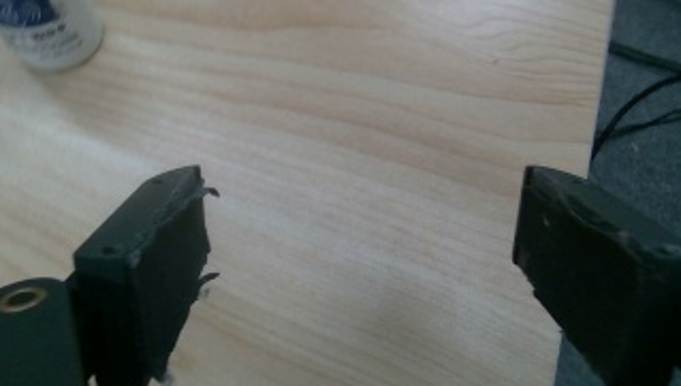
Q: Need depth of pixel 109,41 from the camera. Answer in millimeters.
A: about 159 mm
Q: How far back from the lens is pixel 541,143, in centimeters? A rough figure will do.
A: about 17 cm
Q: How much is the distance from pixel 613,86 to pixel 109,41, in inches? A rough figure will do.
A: about 41 in
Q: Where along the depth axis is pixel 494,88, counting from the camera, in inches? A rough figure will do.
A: about 7 in
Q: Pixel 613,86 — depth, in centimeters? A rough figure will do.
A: about 95 cm
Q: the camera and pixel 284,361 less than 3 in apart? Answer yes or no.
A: no
